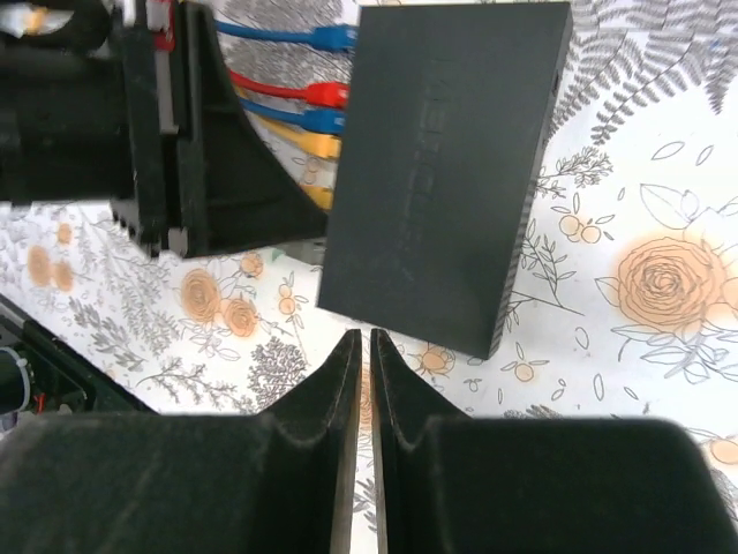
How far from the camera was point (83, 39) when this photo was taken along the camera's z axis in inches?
6.52

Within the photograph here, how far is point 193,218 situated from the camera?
0.181 m

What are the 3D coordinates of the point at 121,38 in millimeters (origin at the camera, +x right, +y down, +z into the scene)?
(-84, -82, 152)

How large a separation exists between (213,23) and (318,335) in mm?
178

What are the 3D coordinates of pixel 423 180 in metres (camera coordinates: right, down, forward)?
(0.024, -0.045, 0.203)

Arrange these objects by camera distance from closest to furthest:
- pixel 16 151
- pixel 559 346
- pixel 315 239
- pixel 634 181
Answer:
pixel 16 151, pixel 634 181, pixel 559 346, pixel 315 239

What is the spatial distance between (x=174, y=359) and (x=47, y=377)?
18.1cm

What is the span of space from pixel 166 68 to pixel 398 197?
0.106 m

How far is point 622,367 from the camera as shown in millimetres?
211

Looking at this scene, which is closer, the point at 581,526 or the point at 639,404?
the point at 581,526

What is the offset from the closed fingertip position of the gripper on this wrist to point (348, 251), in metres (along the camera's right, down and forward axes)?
(-0.009, -0.034, 0.073)

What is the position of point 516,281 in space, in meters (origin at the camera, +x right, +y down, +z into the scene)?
(0.074, -0.001, 0.229)

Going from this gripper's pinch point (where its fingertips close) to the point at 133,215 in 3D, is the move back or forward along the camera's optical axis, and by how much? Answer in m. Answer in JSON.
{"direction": "forward", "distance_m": 0.026}

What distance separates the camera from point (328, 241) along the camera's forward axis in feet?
0.746

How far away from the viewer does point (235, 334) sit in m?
0.321

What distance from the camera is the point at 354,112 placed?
21.7 cm

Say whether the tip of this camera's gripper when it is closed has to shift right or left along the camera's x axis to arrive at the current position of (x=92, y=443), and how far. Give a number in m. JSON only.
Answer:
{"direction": "left", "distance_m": 0.019}

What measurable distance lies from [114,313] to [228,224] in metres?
0.242

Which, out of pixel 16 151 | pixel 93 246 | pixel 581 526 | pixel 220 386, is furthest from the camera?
pixel 93 246

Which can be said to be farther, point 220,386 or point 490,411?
point 220,386

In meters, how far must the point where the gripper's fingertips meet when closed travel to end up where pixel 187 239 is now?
0.086

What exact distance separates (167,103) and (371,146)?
89 mm

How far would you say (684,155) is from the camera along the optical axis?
19.1 centimetres

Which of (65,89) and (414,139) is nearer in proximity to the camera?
(65,89)

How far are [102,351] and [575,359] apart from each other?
38.2cm

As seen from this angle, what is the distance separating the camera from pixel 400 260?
21.1 centimetres

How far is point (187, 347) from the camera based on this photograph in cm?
34.6
